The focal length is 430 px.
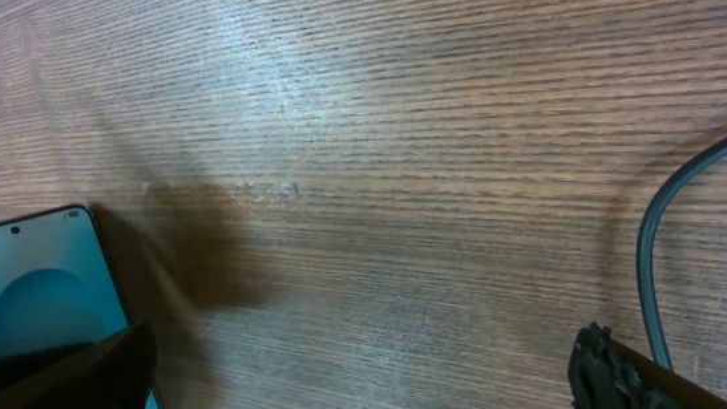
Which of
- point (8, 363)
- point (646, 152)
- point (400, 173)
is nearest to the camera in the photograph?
point (646, 152)

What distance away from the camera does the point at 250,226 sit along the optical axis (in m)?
0.184

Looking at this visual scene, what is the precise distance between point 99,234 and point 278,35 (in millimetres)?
145

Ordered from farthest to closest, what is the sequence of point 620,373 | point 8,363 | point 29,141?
point 29,141, point 8,363, point 620,373

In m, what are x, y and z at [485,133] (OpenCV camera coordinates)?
(0.039, -0.023, 0.138)

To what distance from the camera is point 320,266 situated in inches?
6.87

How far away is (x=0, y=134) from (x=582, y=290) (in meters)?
0.305

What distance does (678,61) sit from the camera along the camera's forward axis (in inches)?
4.45

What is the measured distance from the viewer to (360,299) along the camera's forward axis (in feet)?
0.561

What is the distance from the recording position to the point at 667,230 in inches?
4.85

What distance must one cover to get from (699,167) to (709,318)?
0.045m

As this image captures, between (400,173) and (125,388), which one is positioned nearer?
(125,388)

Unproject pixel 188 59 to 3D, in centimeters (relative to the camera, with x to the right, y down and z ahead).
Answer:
(-7.4, -6.1, 17.8)

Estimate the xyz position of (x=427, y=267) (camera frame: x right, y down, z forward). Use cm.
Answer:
(2.3, 2.3, 15.6)

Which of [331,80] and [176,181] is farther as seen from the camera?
[176,181]

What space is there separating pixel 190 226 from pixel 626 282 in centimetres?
17.4

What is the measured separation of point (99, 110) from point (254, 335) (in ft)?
0.432

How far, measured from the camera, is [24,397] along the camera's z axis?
62mm

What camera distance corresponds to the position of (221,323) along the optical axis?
205 millimetres

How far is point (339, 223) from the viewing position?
0.167 metres

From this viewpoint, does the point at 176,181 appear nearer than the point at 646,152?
No

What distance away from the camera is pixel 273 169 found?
0.568 feet

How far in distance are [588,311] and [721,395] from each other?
42 millimetres
